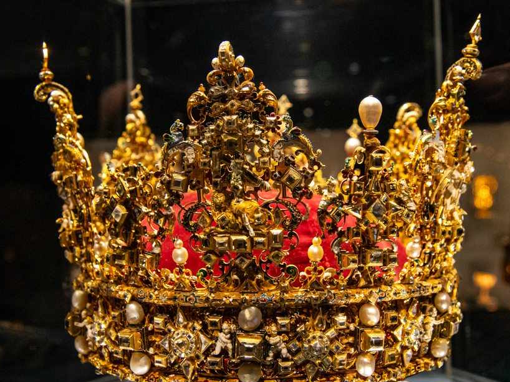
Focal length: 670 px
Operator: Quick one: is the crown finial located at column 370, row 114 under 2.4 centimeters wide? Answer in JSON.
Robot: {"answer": true}
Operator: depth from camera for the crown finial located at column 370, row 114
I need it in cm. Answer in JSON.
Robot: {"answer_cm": 36.9}
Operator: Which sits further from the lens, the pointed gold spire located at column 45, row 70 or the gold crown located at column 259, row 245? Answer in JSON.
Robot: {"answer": "pointed gold spire"}
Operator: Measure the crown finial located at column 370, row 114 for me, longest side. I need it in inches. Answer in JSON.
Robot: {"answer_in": 0.9}
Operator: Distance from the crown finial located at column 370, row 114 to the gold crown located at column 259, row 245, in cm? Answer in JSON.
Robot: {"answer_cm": 9.4}
